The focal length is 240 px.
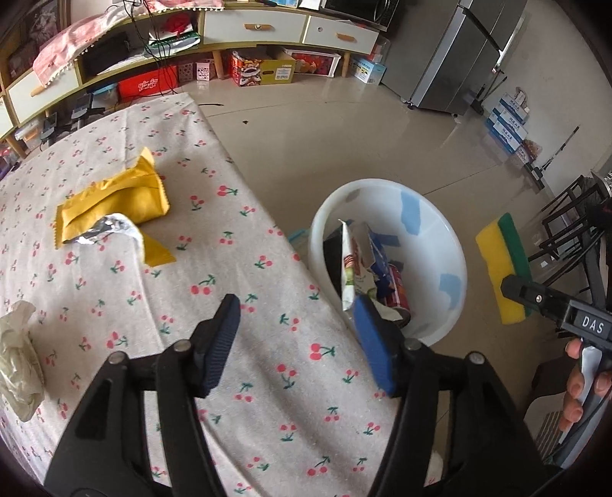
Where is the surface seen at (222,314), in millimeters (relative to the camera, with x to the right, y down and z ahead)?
(-32, 32, 94)

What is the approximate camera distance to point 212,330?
0.270ft

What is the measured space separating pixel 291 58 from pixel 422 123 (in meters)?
0.814

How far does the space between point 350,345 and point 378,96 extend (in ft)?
4.686

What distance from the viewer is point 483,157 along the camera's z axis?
119.9cm

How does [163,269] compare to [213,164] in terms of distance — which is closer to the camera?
[163,269]

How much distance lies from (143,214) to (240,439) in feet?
0.580

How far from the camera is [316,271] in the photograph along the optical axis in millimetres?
192

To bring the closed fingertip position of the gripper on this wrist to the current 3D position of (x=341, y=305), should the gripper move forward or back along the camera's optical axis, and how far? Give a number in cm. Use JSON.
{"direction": "forward", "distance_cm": 4.8}

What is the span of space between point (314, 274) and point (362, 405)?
4.43 inches

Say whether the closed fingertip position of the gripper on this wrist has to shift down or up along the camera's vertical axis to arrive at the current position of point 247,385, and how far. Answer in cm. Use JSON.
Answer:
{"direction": "down", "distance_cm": 5.7}

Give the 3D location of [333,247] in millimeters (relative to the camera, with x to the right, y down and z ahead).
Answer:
(40, 7, 249)

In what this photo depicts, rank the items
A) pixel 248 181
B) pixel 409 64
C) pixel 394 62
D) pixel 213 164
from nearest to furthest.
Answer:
pixel 213 164 < pixel 248 181 < pixel 409 64 < pixel 394 62

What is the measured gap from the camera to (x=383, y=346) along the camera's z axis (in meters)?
0.075

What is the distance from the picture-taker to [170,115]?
0.774ft

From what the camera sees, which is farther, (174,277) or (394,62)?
(394,62)

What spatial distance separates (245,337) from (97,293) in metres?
0.120

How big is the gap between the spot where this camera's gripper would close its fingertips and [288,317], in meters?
0.034

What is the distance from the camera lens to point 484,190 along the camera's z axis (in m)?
0.941

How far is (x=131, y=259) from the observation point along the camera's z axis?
14.7 centimetres

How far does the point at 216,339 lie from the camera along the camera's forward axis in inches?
3.11

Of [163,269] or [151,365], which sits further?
[163,269]

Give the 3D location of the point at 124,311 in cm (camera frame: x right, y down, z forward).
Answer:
(-12.1, 5.0, 12.8)

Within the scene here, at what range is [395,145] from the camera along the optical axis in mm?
882

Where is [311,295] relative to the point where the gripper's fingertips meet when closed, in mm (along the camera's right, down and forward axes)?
(12, 6, 40)

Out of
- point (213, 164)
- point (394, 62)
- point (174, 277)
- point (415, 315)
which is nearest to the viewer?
point (174, 277)

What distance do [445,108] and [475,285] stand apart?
136.0 centimetres
